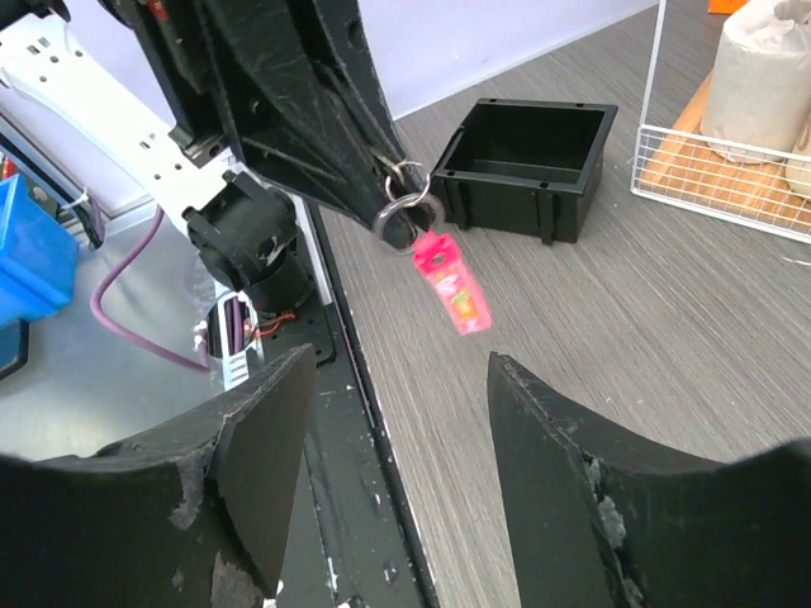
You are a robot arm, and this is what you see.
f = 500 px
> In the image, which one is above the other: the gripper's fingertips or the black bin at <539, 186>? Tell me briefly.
In the image, the black bin at <539, 186> is above the gripper's fingertips.
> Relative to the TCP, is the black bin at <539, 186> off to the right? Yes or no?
yes
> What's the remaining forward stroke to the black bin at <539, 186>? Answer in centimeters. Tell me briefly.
26.6 cm forward.
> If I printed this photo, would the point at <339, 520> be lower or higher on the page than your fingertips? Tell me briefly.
In the photo, the point at <339, 520> appears lower than the fingertips.
